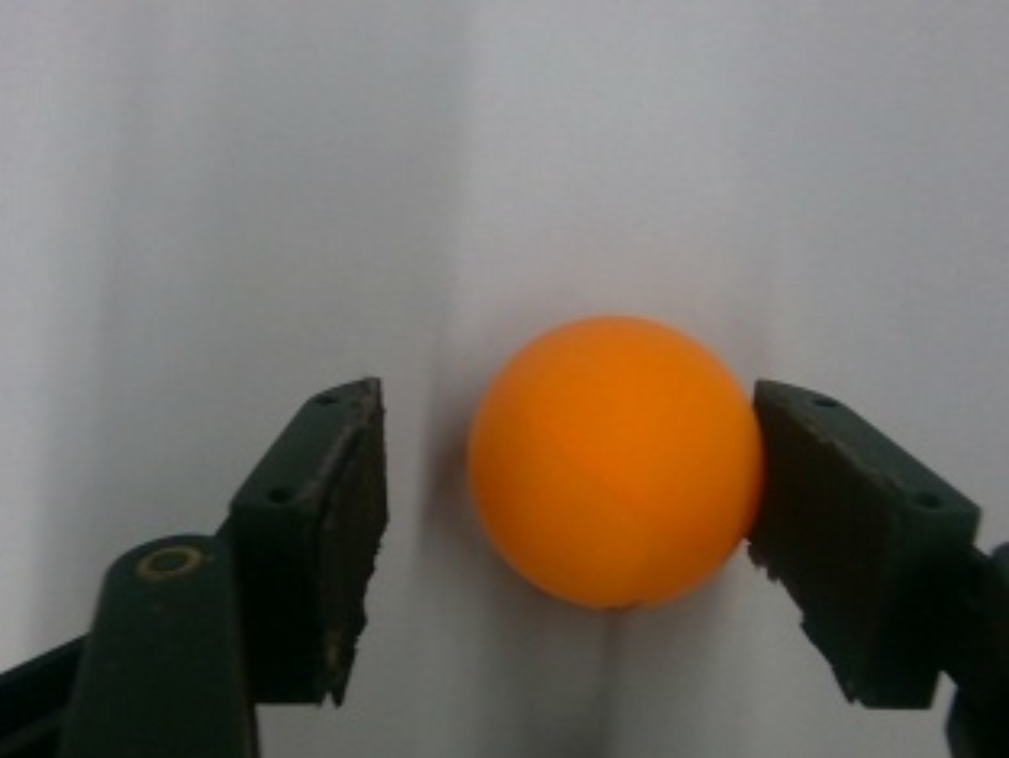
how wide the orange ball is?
around 3.9 centimeters
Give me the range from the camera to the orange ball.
around 8.6 centimeters
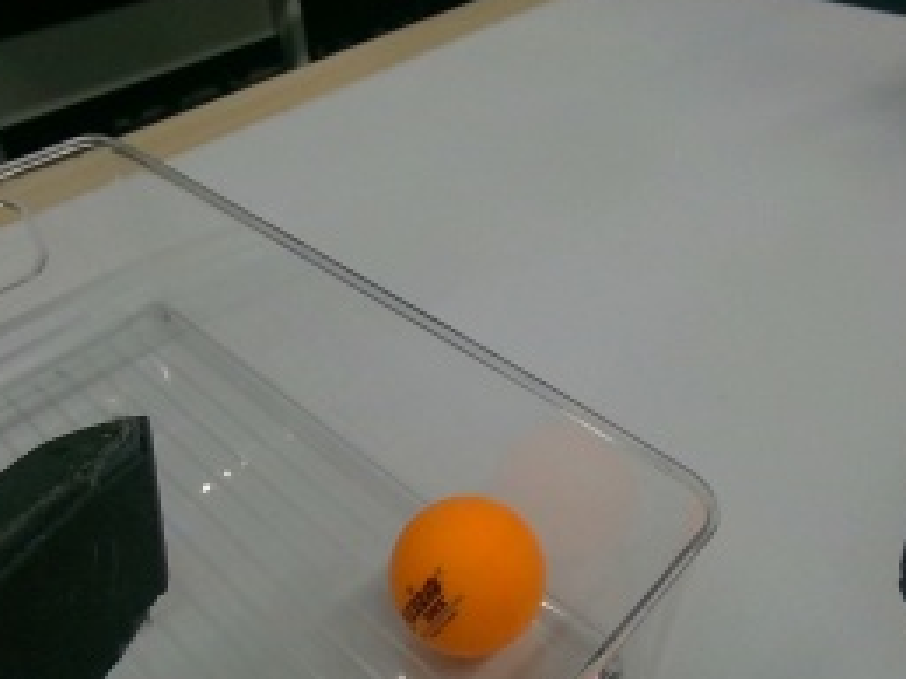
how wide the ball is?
around 3.9 centimeters
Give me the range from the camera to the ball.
around 18.4 centimeters
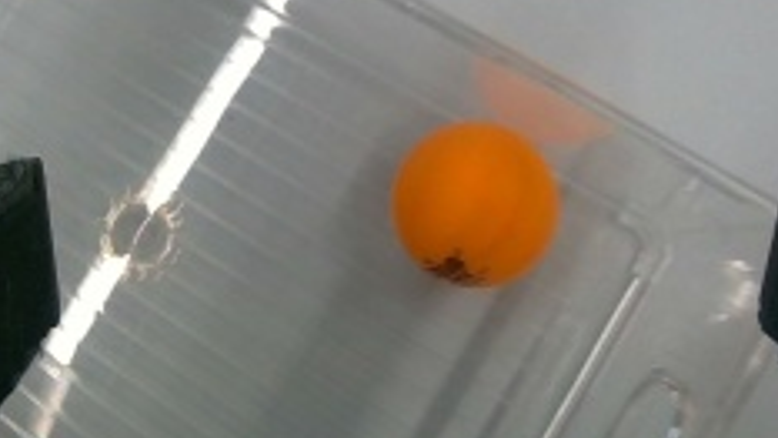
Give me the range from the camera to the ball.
around 16.4 centimeters
